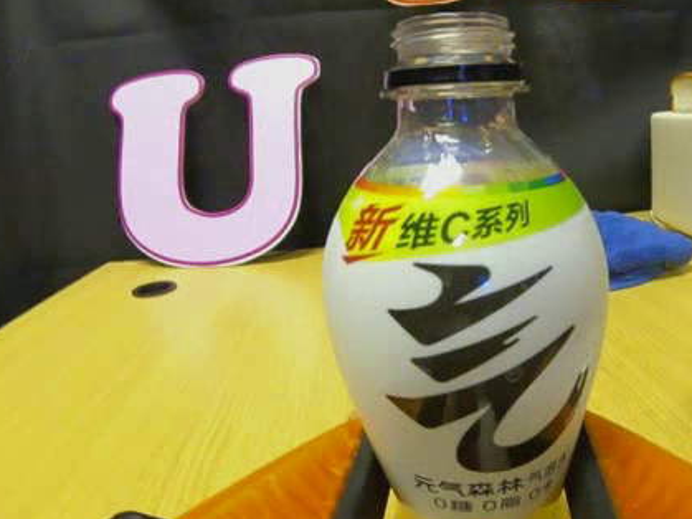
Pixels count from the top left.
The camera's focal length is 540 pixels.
the point at [308, 293] distance from viewpoint (meters): 0.521
camera depth of the point at [347, 63] (meters): 0.609
dist the point at [347, 63] to the point at [308, 293] (meters): 0.322
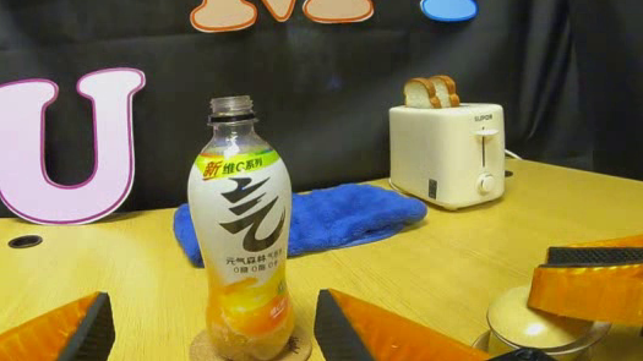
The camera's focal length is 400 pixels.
the capless drink bottle at [241, 230] distance from viewpoint (meters): 0.198
camera depth of the point at [34, 103] (meters): 0.494
dist the point at [107, 275] to the capless drink bottle at [241, 230] (meters): 0.271
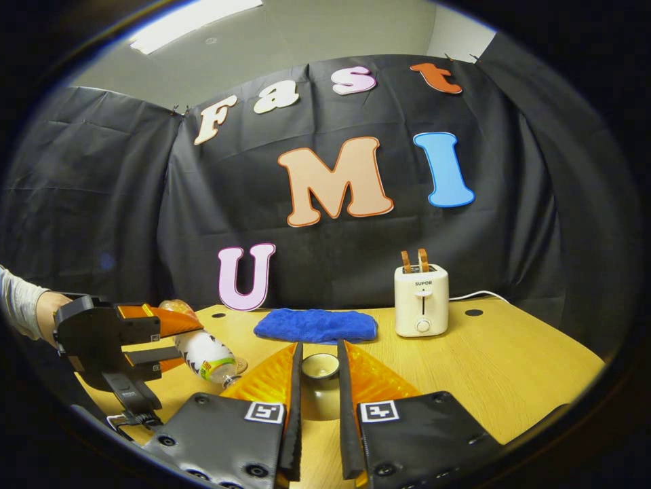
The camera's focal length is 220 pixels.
the cream toaster at [422, 309] distance from viewpoint (meters): 0.412
camera depth of the blue cloth at [316, 325] (meters): 0.526
dist the teacup lid at [320, 367] to the cream toaster at [422, 309] (meters): 0.368
